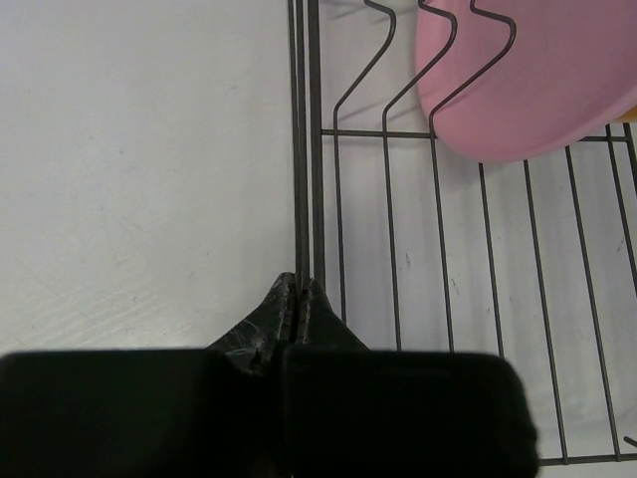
How far apart sideways are the gripper tips and the pink plate at (528, 89), and in what direction? Tell me briefly.

Roughly 101 mm right.

What's the z-distance of the pink plate at (528, 89) from the camera? Tell me briefly.

The pink plate at (528, 89) sits about 177 mm away.

is the dish rack at (439, 251) left of the jaws
Reply YES or NO.

NO.

what's the forward distance to the dish rack at (439, 251) from the fingertips along the gripper's pointing direction
Tell me briefly.

Around 76 mm to go.

